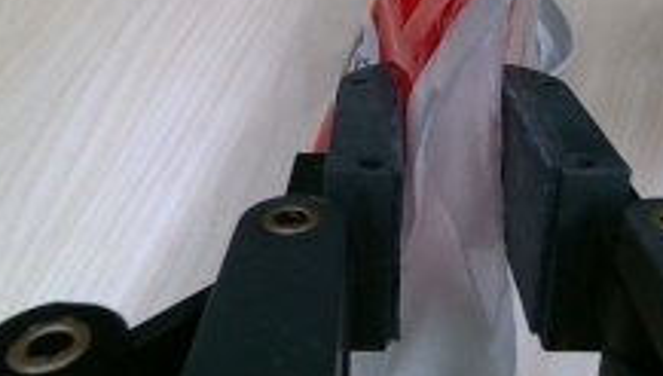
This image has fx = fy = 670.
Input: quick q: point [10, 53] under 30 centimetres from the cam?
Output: no
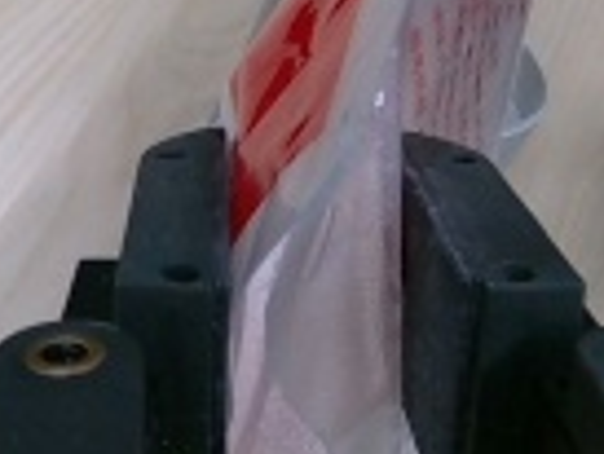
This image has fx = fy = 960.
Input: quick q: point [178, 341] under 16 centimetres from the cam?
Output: yes
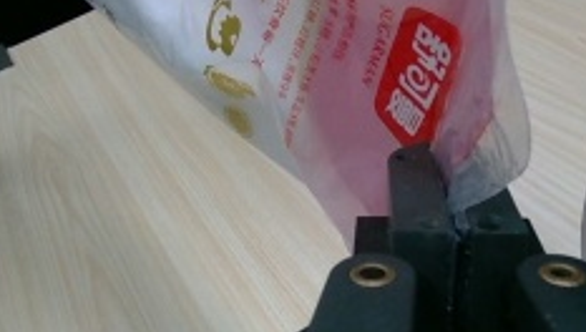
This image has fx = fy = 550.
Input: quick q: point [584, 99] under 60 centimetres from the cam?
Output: yes
